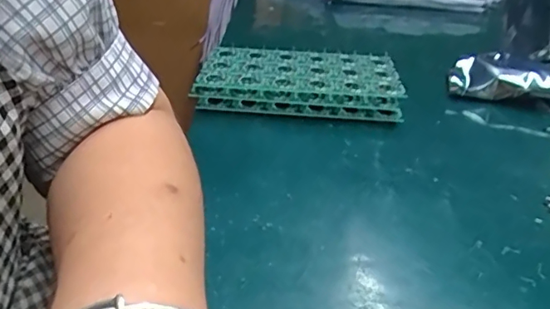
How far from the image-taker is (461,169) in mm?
415

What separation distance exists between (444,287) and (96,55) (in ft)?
0.759

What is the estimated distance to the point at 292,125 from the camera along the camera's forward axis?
19.17 inches

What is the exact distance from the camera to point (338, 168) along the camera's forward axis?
16.36 inches

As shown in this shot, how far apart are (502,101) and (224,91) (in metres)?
0.298

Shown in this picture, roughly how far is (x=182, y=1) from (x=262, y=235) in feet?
4.735

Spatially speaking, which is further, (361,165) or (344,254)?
(361,165)

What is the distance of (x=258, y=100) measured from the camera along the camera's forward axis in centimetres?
49.5

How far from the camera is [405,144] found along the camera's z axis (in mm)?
451

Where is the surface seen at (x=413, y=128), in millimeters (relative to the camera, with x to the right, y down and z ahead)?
(131, -25, 480)

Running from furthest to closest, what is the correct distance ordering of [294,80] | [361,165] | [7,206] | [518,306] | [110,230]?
[294,80], [361,165], [518,306], [7,206], [110,230]

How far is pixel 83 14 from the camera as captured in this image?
234 millimetres

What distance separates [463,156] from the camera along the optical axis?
43.9 centimetres

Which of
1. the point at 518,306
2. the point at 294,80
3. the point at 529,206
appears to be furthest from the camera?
the point at 294,80

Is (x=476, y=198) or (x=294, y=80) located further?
(x=294, y=80)

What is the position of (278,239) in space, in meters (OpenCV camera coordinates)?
(0.002, 0.056, 0.333)

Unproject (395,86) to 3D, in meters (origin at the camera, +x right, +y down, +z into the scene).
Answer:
(0.117, -0.066, 0.493)

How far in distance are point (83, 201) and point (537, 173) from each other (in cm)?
34.6

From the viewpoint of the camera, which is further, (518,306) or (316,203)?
(316,203)

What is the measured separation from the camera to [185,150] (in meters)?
0.282

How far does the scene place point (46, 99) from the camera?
0.813 ft

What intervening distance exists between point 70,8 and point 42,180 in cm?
10.3

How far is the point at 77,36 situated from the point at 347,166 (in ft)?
0.809
